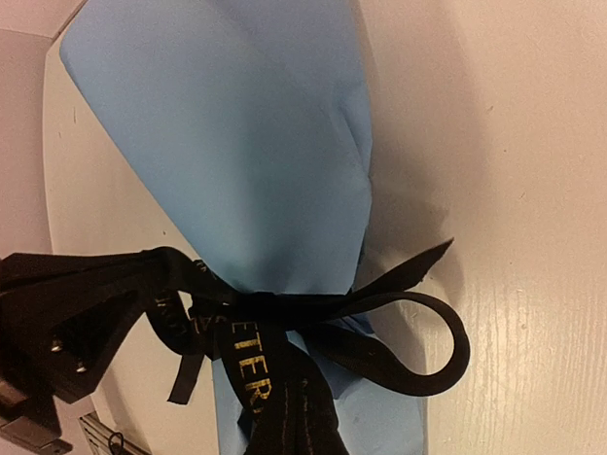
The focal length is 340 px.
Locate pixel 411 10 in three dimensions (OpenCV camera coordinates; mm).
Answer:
(68, -134, 170)

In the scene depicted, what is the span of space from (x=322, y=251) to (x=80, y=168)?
40.1cm

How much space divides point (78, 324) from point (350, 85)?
16.1 cm

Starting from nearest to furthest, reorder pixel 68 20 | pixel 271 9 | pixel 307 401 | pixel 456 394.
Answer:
pixel 307 401 < pixel 271 9 < pixel 456 394 < pixel 68 20

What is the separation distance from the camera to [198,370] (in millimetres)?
297

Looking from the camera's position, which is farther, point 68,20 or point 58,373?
point 68,20

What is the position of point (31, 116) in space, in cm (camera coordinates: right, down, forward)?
(-48.7, -20.1, 44.0)

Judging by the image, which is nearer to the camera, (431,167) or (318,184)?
(318,184)

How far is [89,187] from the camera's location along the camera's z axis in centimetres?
36.4

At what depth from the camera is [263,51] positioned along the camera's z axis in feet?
0.340

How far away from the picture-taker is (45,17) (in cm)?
39.3

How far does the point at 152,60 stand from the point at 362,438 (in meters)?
0.193

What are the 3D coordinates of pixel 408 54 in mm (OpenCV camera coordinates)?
(63, -103, 177)

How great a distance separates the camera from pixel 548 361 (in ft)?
0.507

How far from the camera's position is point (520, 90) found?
0.489 feet

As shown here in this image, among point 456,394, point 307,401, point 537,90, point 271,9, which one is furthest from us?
point 456,394

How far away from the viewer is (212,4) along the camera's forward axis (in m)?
0.096

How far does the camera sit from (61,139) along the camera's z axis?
0.406 m

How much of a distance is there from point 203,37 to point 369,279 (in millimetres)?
163

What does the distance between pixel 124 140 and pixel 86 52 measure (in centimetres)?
4.2

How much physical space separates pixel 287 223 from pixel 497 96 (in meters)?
0.139

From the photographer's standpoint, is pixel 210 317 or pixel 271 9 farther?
pixel 210 317

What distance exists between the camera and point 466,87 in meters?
0.164
